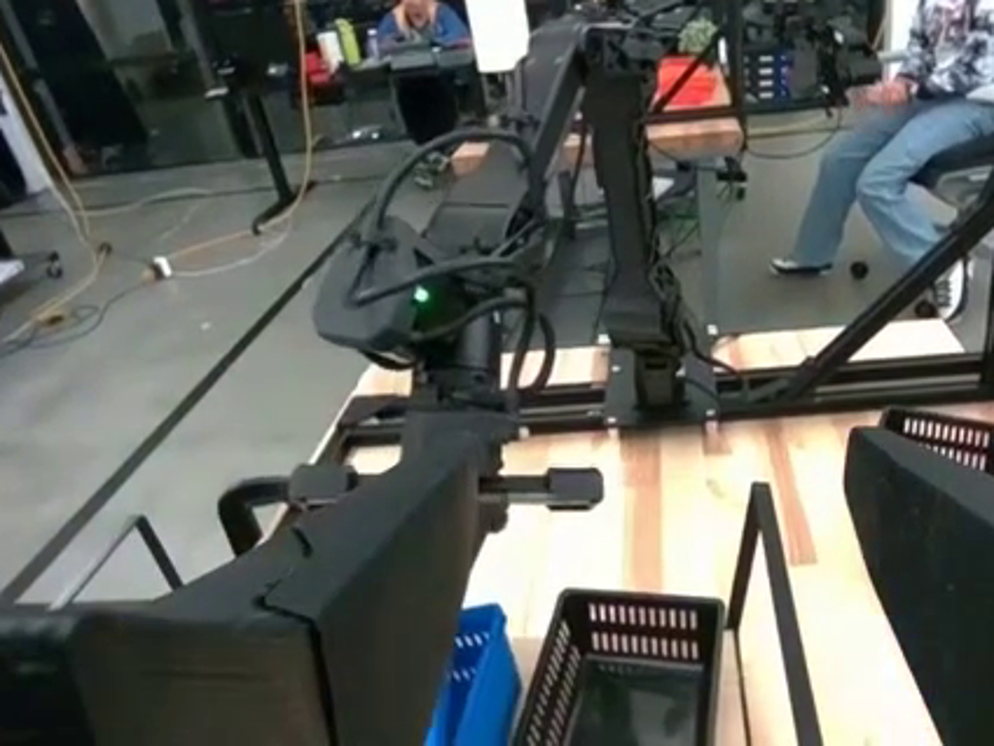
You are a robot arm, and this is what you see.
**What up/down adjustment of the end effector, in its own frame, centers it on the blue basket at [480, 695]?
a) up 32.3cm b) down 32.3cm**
b)

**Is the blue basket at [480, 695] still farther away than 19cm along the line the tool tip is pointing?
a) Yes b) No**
a)

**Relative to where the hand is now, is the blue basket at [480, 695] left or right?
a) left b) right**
a)

